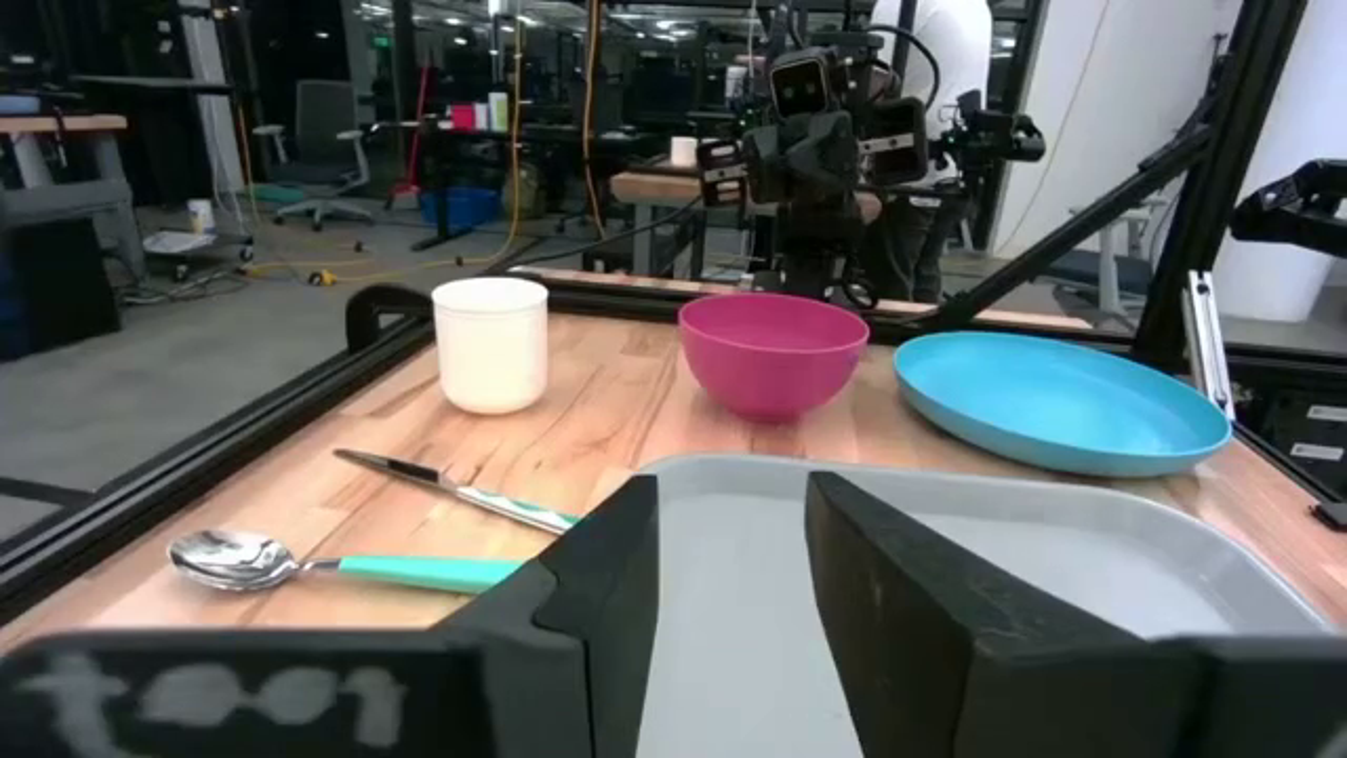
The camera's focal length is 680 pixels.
Which is farther out, the tray located at (1129, 559) or the cup located at (497, 367)?
Options: the tray | the cup
Answer:
the cup
Which is farther out, the knife or the spoon?
Options: the knife | the spoon
Answer:
the knife
Not the pixel distance, the real one: how far is the spoon located at (240, 561) from the cup located at (497, 367)?
Options: 77mm | 129mm | 216mm
Answer:
216mm
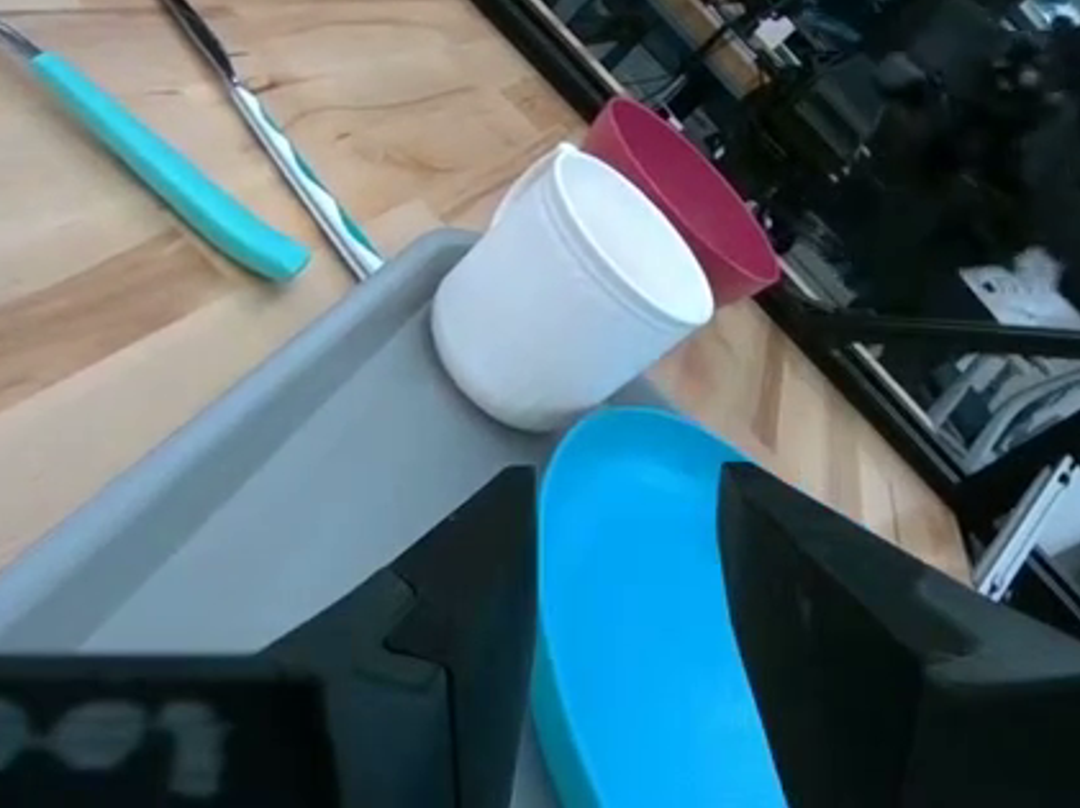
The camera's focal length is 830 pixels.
Which is farther out, the cup located at (575, 293) or the knife?
Options: the cup | the knife
Answer:
the knife
Not the pixel distance, the real one: how far is the cup located at (575, 293) from the tray located at (303, 480)?
Options: 110mm | 26mm | 54mm
Answer:
110mm
